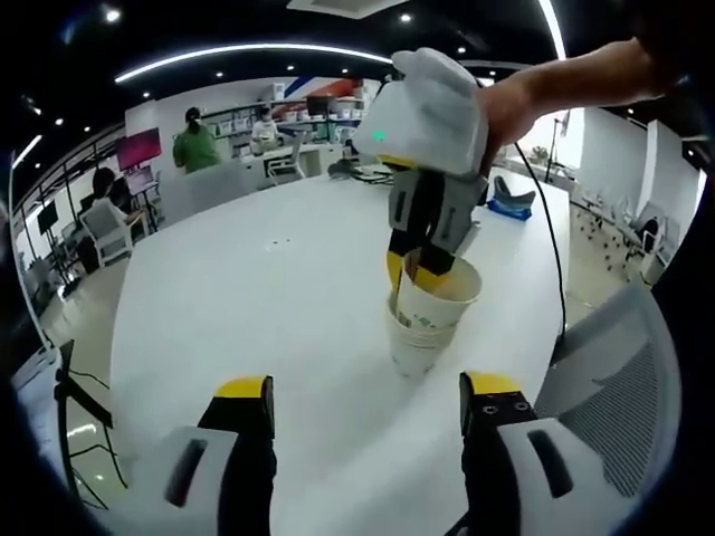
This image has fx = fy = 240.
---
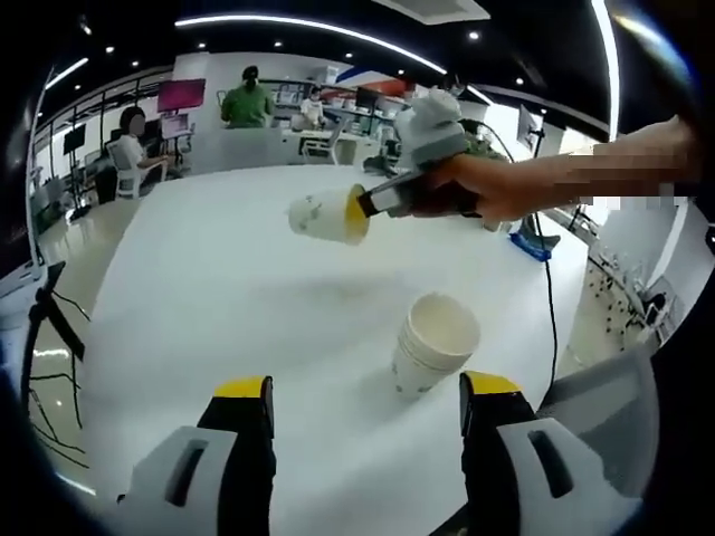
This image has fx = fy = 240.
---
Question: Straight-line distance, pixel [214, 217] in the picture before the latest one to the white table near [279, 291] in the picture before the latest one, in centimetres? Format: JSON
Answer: {"estimate_cm": 60.8}

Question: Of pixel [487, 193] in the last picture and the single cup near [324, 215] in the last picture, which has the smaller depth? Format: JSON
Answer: {"estimate": "pixel [487, 193] in the last picture"}

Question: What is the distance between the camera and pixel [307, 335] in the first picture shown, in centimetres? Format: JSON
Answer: {"estimate_cm": 32.7}

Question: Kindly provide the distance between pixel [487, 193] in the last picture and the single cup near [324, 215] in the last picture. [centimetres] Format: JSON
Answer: {"estimate_cm": 18.0}

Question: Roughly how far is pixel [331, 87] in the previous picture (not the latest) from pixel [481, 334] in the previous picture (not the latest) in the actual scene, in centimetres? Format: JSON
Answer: {"estimate_cm": 609.9}

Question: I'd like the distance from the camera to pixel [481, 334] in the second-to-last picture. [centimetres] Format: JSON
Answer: {"estimate_cm": 31.5}

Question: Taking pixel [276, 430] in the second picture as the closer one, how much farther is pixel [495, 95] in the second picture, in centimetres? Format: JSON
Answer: {"estimate_cm": 357.7}

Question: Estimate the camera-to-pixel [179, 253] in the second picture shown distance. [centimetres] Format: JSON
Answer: {"estimate_cm": 36.8}

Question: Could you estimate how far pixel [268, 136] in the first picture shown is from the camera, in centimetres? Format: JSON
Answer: {"estimate_cm": 325.7}

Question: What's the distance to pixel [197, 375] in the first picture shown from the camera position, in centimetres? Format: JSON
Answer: {"estimate_cm": 25.2}

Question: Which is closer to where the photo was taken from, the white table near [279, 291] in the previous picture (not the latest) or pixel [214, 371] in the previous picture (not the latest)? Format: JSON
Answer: {"estimate": "pixel [214, 371] in the previous picture (not the latest)"}

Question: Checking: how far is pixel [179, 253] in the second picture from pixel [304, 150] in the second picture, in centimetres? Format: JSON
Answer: {"estimate_cm": 249.5}

